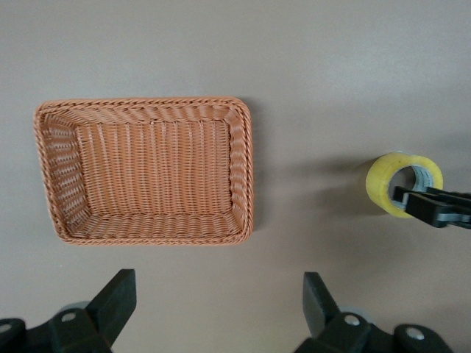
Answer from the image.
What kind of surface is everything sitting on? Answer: It is a plain, smooth, light grey surface.
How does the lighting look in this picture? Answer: The lighting is soft and somewhat dim, with blurry shadows on the surface.
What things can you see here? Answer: A wicker basket, a roll of yellow tape, and black gripper parts
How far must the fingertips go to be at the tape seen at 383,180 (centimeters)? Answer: 40.6
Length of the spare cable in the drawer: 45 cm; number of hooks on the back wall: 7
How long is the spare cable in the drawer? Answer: The spare cable in the drawer is 45 cm long.
